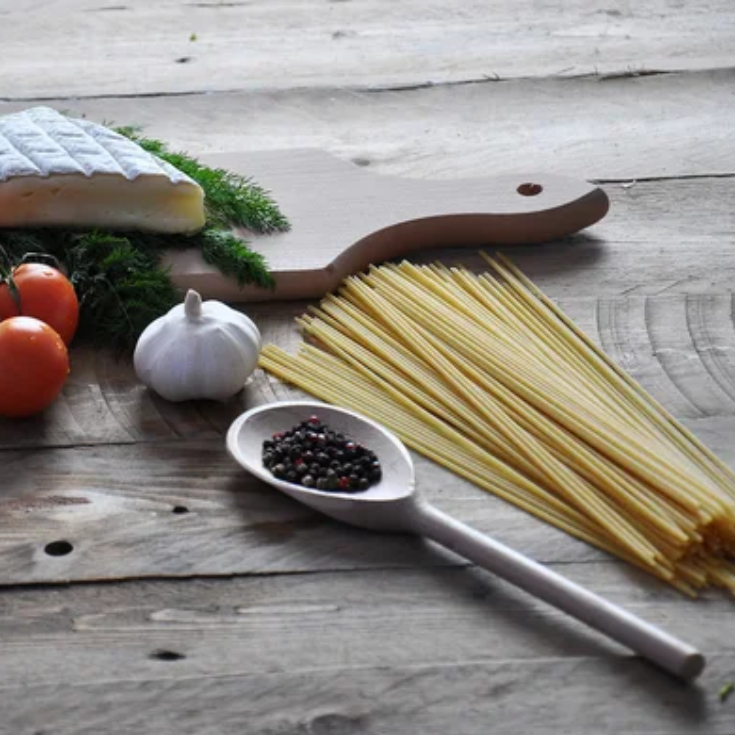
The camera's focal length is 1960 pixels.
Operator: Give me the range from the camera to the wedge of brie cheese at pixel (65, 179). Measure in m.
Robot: Around 0.877 m.
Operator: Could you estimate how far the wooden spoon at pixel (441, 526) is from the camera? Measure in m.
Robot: Around 0.726 m.
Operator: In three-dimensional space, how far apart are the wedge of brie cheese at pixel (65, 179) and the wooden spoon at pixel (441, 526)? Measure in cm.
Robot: Around 25.7 cm.
